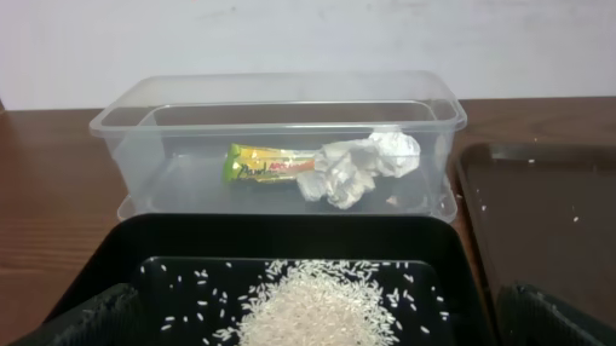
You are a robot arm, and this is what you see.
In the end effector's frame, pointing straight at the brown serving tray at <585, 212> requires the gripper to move down.
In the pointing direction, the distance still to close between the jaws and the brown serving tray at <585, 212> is 0.24 metres.
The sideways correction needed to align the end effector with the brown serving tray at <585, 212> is 0.25 metres to the right.
